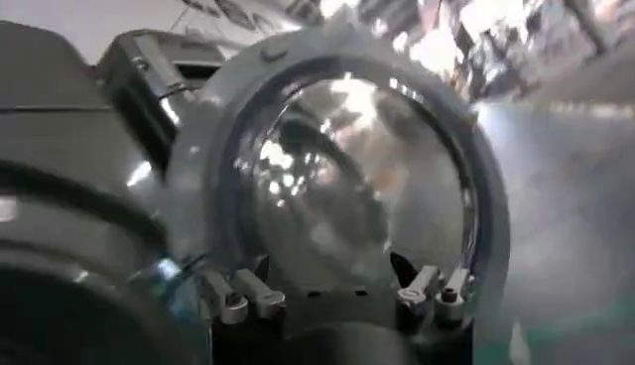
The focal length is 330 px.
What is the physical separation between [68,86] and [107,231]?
220 mm

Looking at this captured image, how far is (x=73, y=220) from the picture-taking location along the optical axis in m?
0.341

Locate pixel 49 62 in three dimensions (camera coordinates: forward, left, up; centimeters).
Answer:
(42.9, 35.6, 16.3)

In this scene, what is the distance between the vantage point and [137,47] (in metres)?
0.590

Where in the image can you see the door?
(337, 187)

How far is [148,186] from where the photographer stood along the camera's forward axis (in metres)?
0.458

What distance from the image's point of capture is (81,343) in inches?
12.50

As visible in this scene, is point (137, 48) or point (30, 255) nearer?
point (30, 255)

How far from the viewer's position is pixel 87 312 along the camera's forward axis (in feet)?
1.057

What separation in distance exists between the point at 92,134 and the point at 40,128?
0.058 metres

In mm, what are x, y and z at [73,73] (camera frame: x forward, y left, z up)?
(451, 340, 157)

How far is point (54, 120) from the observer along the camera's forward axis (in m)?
0.389

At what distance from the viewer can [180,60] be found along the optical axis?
24.74 inches

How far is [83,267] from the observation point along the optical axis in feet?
1.068

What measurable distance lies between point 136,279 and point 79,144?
18.5 centimetres

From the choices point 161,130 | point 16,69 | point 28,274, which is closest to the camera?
point 28,274

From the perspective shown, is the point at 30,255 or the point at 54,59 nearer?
the point at 30,255

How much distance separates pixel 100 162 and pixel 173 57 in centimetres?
30.4
